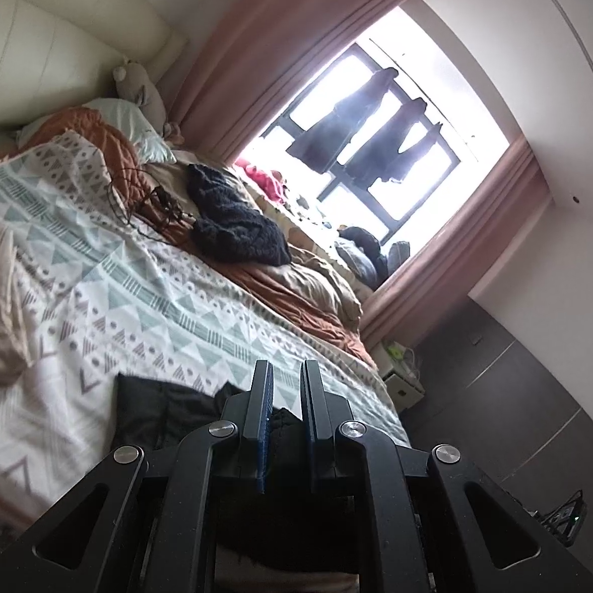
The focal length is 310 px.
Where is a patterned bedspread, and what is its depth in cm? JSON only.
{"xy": [112, 300], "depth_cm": 56.6}
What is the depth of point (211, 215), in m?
1.215
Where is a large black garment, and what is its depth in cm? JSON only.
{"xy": [319, 146], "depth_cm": 200.8}
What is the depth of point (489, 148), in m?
2.064
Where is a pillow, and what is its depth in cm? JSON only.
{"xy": [350, 253], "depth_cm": 216.7}
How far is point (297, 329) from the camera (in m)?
1.119
